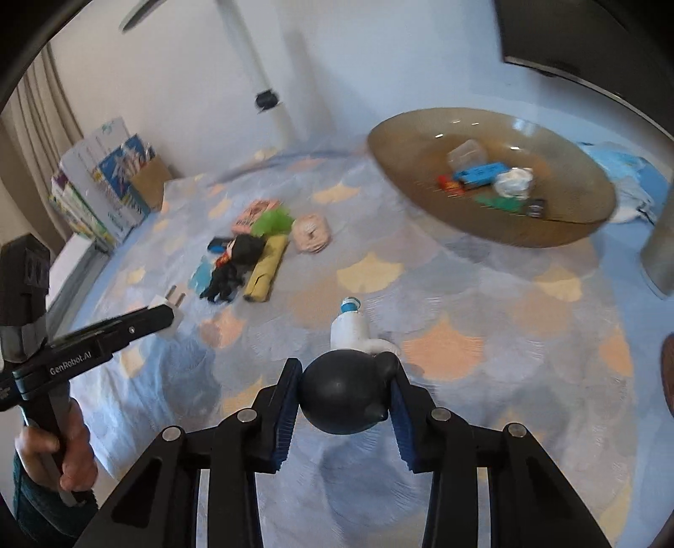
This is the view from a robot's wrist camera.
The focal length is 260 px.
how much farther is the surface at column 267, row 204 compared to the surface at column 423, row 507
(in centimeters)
18.8 cm more distance.
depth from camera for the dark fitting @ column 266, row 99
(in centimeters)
About 29.2 cm.
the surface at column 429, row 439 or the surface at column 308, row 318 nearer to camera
Pretty sure it's the surface at column 429, row 439.
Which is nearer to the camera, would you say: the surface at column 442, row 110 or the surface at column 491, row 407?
The surface at column 491, row 407 is nearer the lens.
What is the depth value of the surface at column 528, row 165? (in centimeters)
23.8 cm, roughly.
